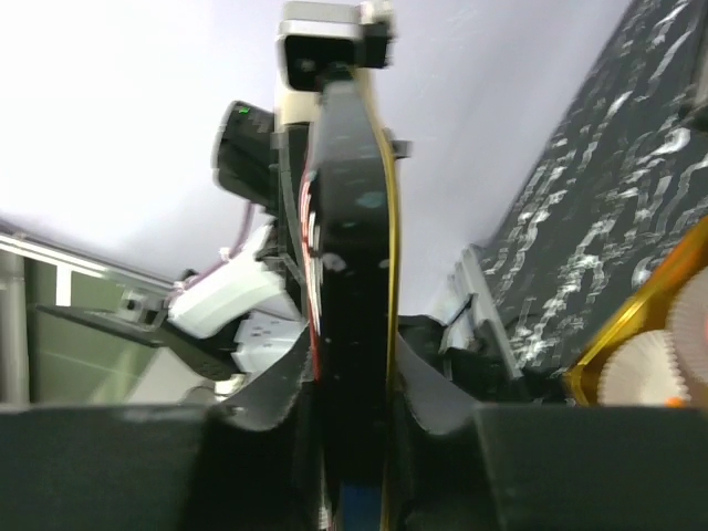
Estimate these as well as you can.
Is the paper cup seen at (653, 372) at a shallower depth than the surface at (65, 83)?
Yep.
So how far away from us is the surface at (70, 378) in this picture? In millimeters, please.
Approximately 3008 mm.
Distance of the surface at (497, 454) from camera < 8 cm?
Yep.
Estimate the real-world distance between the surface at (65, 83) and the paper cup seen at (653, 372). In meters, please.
My estimate is 0.879 m.
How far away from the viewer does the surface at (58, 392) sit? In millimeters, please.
Maybe 3082 mm.
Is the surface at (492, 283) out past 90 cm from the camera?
Nope.
